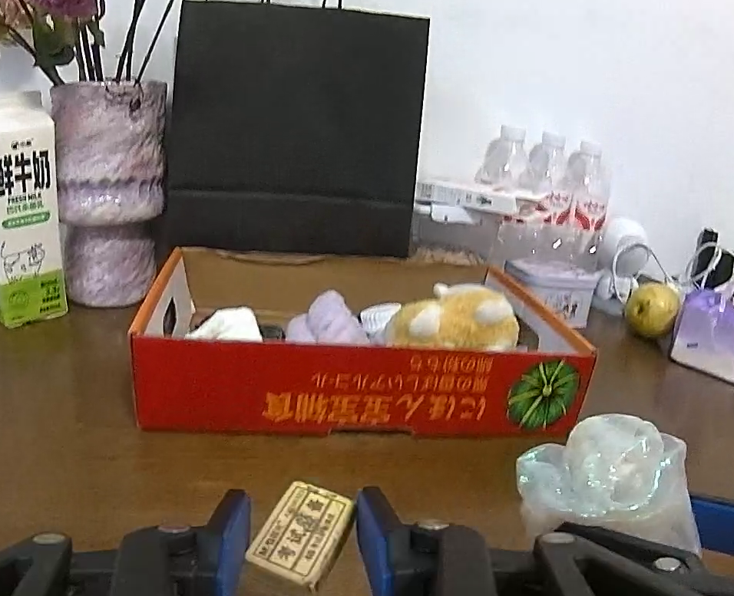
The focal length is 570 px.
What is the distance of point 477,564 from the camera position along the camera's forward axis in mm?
86

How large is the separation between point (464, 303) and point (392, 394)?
0.314ft

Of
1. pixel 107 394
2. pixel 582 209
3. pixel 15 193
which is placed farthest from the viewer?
pixel 582 209

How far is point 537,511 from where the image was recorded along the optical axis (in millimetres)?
173

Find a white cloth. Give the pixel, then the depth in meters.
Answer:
(226,323), 0.446 meters

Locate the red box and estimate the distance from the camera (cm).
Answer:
(361,387), 37.5 cm

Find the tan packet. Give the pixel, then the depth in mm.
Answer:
[300,547], 136 mm

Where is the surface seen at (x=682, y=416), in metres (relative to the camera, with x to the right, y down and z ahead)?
(0.304, 0.103, 0.480)

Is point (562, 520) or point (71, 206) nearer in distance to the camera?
point (562, 520)

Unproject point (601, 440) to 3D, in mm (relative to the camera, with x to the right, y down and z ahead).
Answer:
(80, 46, 178)

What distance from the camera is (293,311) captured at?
588 mm

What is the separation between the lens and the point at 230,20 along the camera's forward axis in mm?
515

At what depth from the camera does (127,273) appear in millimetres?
571

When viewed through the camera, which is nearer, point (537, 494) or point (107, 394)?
point (537, 494)

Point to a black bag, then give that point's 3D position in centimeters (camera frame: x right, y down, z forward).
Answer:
(300, 130), at (-6.4, -17.0, 56.1)

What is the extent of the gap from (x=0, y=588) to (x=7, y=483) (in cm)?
27.6

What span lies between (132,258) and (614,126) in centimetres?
66.6

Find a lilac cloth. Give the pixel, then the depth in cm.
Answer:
(326,318), 44.6 cm

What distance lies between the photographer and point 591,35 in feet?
2.30

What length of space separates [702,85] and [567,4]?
0.901 feet

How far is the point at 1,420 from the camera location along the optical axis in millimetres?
345

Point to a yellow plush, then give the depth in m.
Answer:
[453, 318], 0.422 m

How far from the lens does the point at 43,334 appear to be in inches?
19.24
